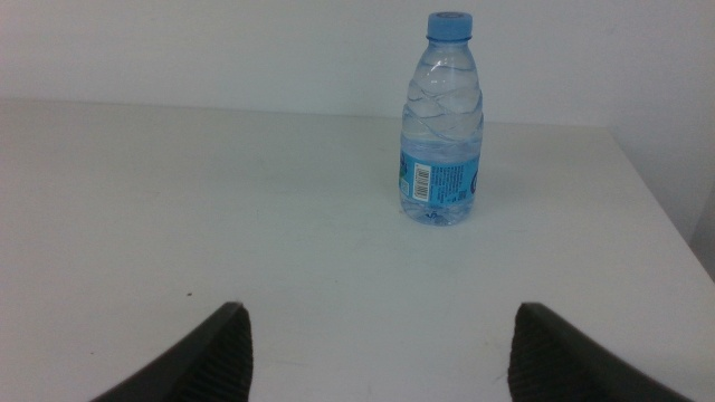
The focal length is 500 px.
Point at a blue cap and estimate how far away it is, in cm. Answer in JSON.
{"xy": [448, 22], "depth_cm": 34.7}
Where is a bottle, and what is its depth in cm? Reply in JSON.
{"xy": [442, 117], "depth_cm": 37.5}
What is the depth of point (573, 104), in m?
0.603
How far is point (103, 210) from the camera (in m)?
0.453
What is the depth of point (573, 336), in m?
0.097
